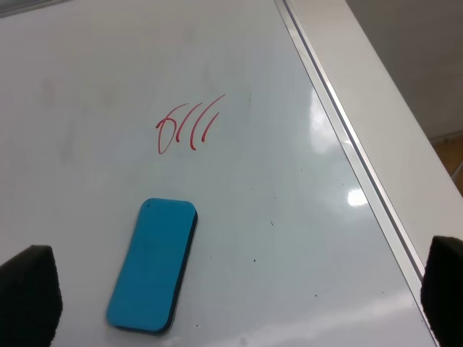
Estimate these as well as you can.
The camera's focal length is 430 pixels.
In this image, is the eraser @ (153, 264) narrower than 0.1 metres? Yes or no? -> Yes.
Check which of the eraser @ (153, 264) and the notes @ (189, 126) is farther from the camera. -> The notes, it's more distant.
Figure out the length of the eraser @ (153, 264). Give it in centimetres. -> Somewhere around 12.1 centimetres.
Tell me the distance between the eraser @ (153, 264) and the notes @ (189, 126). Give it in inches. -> Close to 6.6 inches.
